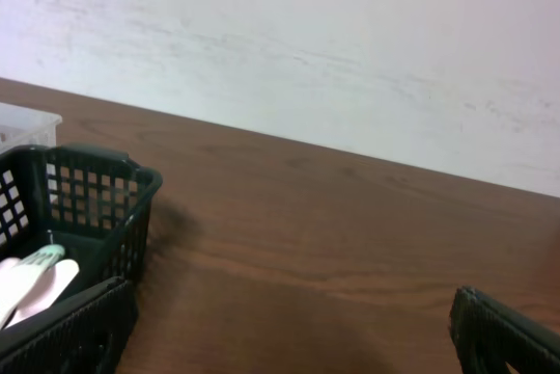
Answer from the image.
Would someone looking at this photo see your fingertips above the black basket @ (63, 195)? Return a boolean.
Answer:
false
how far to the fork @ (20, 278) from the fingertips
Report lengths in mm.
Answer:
259 mm
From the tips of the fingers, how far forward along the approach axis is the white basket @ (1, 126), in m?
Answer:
0.241 m
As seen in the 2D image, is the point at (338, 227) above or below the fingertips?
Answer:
above
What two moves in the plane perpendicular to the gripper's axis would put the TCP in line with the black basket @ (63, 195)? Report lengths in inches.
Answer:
8.1 in to the left / 2.4 in down
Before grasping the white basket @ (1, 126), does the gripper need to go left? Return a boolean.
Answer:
true
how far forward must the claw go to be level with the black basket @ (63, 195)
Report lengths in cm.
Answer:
19.6 cm
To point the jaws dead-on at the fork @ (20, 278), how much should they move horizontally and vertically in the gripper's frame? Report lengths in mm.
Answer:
205 mm to the left / 97 mm down
